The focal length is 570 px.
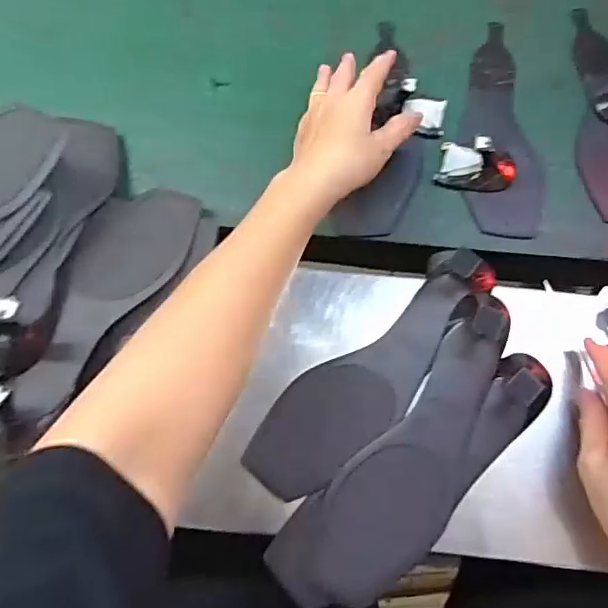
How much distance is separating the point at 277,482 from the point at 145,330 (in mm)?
151

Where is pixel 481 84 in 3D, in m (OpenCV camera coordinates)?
(0.177, -0.219, 0.526)

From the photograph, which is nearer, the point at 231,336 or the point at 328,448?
the point at 231,336

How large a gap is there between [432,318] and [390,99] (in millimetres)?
221

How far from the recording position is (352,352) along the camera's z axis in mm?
443

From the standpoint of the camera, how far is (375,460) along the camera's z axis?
1.387 ft

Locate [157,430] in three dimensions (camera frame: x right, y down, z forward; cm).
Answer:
(-7.5, 6.5, 33.3)

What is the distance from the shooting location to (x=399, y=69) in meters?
0.534

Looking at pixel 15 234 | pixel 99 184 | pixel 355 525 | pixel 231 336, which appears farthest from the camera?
pixel 99 184

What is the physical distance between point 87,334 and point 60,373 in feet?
0.106

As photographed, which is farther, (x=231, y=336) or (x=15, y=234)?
(x=15, y=234)

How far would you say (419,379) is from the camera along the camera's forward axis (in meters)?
0.429

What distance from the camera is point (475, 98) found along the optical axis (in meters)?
0.523

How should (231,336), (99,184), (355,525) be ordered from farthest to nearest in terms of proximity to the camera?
(99,184) > (355,525) > (231,336)

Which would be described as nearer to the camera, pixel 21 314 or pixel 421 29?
pixel 21 314

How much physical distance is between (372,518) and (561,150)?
359 mm

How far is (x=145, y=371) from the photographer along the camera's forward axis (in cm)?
33.7

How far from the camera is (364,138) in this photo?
42.6 cm

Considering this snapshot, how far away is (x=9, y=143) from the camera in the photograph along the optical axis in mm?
445

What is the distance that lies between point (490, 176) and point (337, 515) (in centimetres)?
30.3

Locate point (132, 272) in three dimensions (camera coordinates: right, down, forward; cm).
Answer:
(-13.3, -2.8, 48.5)

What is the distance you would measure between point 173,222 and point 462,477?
1.012ft

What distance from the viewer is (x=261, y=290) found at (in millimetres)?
369
